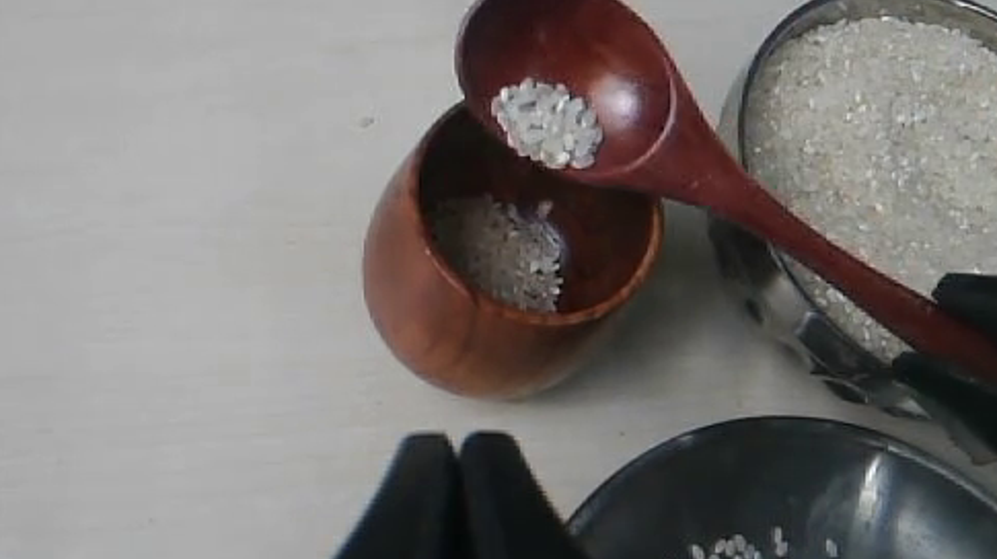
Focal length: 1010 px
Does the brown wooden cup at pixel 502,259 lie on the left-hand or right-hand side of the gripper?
right
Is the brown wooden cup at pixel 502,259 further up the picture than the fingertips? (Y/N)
Y
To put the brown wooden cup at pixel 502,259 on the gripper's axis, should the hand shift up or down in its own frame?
down
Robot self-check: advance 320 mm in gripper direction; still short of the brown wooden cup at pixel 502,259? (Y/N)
N
